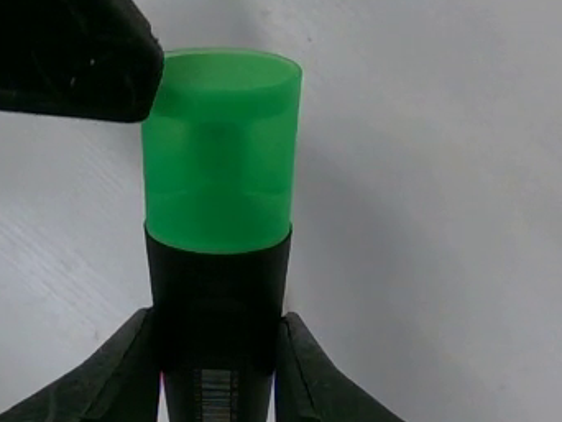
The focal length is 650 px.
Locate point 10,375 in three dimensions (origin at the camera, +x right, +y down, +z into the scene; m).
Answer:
(-0.144, 0.088, 0.331)

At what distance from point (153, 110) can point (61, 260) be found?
24.0cm

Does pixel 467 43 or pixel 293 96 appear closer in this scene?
pixel 293 96

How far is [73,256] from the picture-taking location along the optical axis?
32.2 centimetres

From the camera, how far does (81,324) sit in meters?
0.326

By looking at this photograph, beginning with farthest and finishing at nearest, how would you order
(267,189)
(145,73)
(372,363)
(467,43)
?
(372,363) > (467,43) > (267,189) > (145,73)

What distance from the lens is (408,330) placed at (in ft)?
1.063

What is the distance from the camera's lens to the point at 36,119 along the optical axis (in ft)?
1.027

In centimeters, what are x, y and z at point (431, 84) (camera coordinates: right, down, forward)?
(7.0, -5.9, 30.9)

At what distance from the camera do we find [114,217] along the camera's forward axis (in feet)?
1.045

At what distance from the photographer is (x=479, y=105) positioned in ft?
1.015

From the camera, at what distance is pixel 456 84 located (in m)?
0.308

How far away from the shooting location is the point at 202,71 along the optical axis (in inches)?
4.05

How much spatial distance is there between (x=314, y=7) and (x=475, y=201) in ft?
0.391

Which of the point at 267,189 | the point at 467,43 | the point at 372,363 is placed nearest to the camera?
the point at 267,189

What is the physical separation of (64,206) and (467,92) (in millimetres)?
202

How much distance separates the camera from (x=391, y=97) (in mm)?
309

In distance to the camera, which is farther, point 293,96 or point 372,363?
point 372,363

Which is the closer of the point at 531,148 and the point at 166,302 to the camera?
the point at 166,302

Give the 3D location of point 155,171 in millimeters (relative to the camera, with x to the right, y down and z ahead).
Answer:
(-22, -7, 110)

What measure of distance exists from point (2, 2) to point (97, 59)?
0.53 inches

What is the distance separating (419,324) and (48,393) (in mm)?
255

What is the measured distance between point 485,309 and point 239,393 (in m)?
0.216
